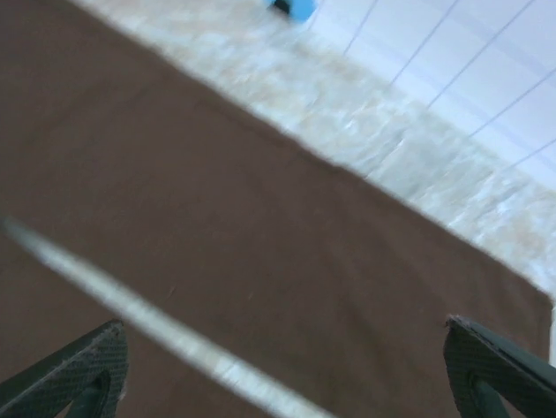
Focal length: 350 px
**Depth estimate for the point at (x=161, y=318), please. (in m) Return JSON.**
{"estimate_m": 0.249}

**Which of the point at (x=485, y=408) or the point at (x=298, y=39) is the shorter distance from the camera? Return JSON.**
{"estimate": "point at (x=485, y=408)"}

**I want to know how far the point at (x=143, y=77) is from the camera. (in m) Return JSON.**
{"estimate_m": 0.353}

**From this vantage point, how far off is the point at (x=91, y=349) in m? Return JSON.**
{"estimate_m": 0.077}

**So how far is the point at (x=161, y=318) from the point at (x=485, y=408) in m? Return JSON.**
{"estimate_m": 0.218}

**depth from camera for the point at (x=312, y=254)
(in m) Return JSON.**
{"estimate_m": 0.312}

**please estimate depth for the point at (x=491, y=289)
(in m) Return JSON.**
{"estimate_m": 0.354}

